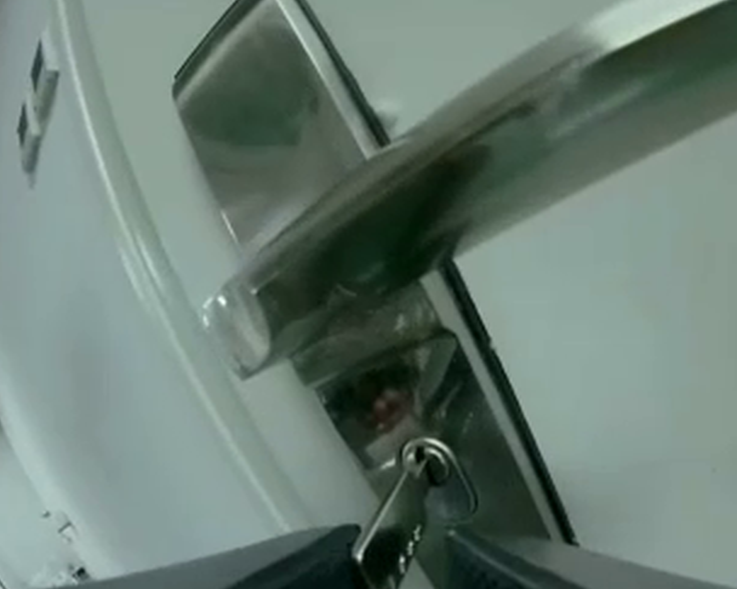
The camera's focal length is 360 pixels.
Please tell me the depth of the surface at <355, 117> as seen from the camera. ~15.1 centimetres
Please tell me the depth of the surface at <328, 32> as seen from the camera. ~15.4 centimetres
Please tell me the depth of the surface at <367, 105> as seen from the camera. ~15.0 centimetres
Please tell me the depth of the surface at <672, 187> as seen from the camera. ~10.0 centimetres
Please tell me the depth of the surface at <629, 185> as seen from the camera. ~10.7 centimetres
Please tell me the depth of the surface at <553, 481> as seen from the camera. ~13.4 centimetres
